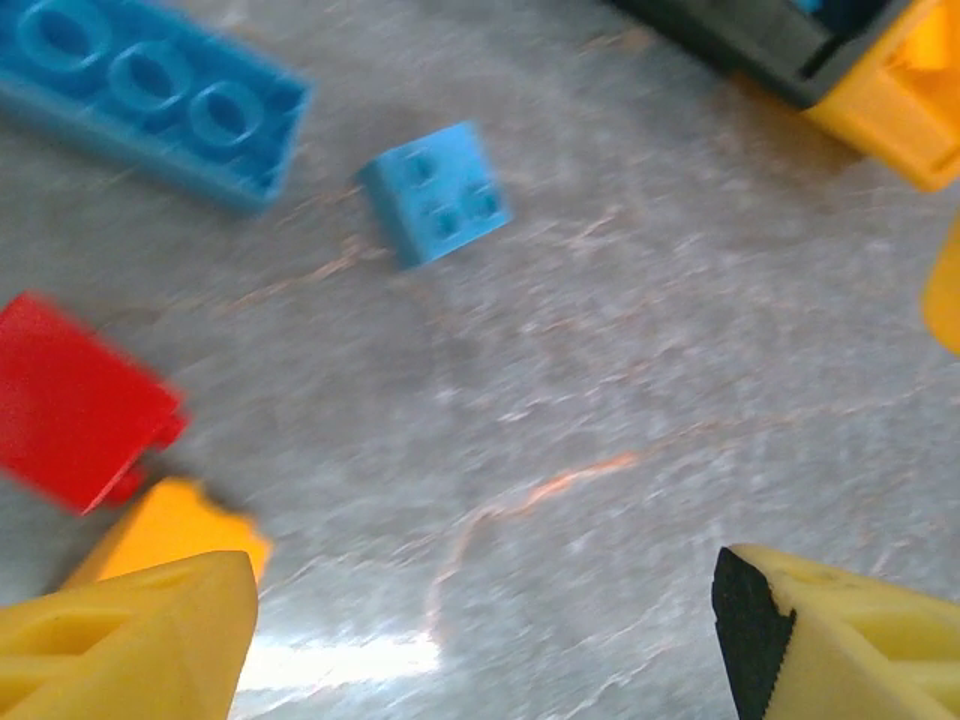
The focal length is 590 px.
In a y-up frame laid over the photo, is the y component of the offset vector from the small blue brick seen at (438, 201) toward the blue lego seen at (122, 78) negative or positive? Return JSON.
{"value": "positive"}
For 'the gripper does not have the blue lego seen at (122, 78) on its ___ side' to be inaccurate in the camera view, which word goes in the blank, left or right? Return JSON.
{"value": "left"}
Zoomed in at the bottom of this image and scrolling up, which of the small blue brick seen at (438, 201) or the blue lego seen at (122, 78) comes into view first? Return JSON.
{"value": "the small blue brick"}
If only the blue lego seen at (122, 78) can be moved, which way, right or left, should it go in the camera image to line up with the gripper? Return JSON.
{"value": "right"}
